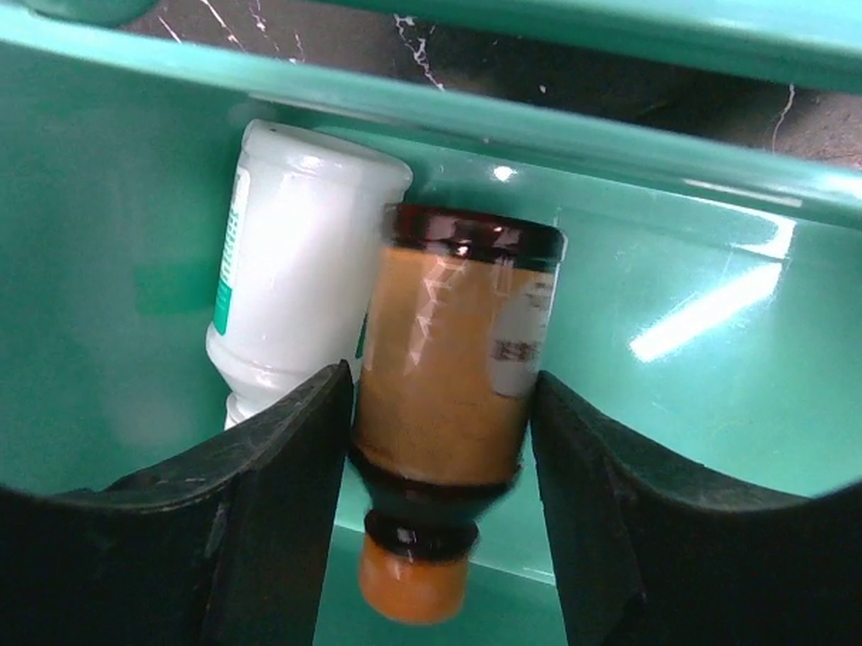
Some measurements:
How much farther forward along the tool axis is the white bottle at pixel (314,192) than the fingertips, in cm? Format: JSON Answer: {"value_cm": 2.4}
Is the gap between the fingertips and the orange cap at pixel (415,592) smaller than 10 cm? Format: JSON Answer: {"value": true}
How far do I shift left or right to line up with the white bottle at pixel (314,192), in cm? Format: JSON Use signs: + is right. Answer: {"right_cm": -2.9}
